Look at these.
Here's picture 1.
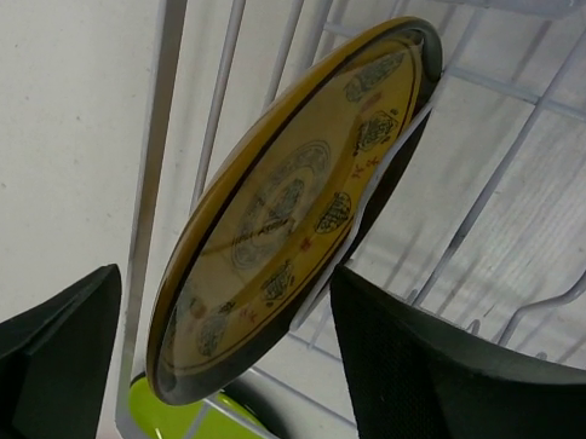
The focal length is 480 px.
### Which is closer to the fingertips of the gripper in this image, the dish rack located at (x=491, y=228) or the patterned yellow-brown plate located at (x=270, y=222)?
patterned yellow-brown plate

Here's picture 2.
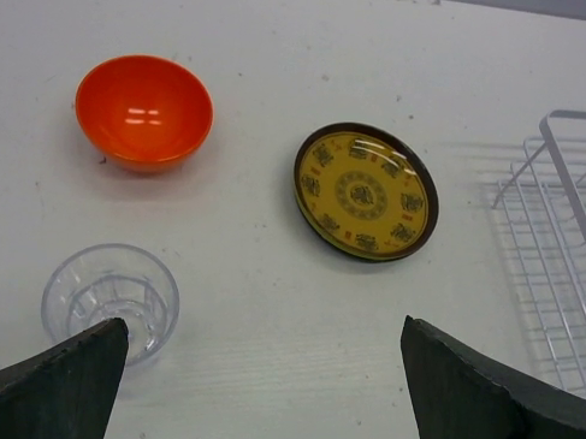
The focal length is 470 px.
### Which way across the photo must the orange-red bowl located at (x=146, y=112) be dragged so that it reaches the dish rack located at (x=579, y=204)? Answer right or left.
right

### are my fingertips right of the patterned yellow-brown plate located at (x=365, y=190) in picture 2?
nope

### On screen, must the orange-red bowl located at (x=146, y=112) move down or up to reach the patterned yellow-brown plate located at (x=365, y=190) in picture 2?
down

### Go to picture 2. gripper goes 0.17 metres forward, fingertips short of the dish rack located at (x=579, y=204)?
yep

